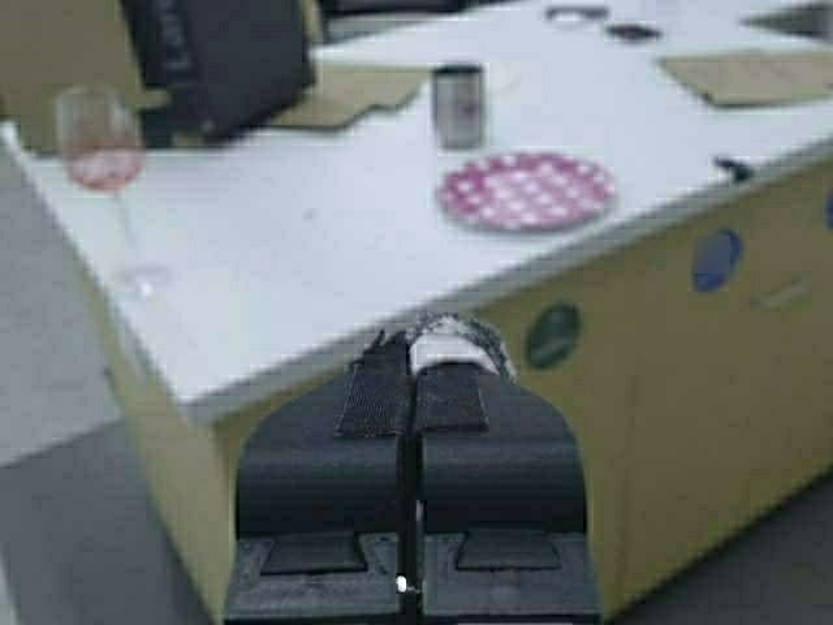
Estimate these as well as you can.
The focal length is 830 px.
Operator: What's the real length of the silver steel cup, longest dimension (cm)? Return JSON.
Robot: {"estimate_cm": 12.2}
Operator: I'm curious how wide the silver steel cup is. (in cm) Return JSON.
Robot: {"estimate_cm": 7.0}
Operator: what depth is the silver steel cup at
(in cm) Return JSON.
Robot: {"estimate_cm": 112.5}
